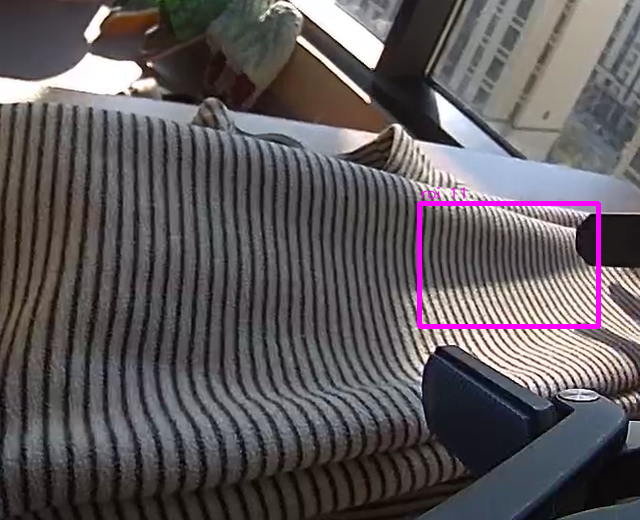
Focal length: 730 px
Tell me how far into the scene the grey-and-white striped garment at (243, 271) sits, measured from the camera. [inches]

6.4in

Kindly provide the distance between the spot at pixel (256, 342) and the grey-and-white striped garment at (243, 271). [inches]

0.7in

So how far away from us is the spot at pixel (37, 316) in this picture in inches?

5.3in

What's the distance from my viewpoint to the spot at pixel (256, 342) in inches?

6.1in

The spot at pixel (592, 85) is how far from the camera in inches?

43.5in

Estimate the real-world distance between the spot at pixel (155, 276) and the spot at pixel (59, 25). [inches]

62.6in

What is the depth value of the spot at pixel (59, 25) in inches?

60.5in

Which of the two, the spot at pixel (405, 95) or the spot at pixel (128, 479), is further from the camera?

The spot at pixel (405, 95)

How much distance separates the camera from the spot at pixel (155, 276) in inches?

5.9in

